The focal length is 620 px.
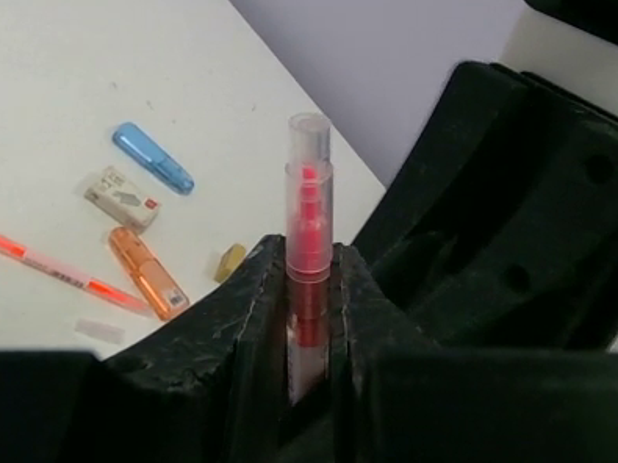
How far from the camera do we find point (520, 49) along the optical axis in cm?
17.7

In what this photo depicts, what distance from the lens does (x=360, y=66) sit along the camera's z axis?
81.1 cm

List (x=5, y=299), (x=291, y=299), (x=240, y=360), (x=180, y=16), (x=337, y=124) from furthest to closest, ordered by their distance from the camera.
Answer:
(x=337, y=124) > (x=180, y=16) > (x=5, y=299) > (x=291, y=299) > (x=240, y=360)

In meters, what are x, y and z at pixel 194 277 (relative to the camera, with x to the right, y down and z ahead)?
(-0.095, 0.038, 0.523)

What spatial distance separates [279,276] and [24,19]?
0.549 m

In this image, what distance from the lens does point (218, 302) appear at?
0.104 m

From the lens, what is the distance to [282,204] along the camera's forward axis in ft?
2.142

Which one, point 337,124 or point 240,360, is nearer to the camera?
point 240,360

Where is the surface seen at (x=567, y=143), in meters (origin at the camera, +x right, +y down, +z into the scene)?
(0.066, -0.023, 0.153)

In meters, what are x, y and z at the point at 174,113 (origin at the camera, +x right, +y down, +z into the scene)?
(-0.137, -0.121, 0.626)

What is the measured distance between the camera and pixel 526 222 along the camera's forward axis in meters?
0.155

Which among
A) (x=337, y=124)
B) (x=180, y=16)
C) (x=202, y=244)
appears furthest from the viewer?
(x=337, y=124)

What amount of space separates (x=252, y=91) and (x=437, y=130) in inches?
23.56

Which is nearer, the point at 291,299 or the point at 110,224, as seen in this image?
the point at 291,299

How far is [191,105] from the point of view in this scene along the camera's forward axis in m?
0.651

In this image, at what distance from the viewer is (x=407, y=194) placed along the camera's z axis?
0.169 metres

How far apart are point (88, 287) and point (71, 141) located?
141 mm

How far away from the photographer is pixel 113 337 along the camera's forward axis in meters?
0.446

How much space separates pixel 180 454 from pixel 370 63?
792mm

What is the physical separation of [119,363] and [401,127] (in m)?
0.766

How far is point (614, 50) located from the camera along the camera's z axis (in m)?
0.158

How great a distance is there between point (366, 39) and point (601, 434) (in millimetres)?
809

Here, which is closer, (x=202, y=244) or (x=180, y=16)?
(x=202, y=244)
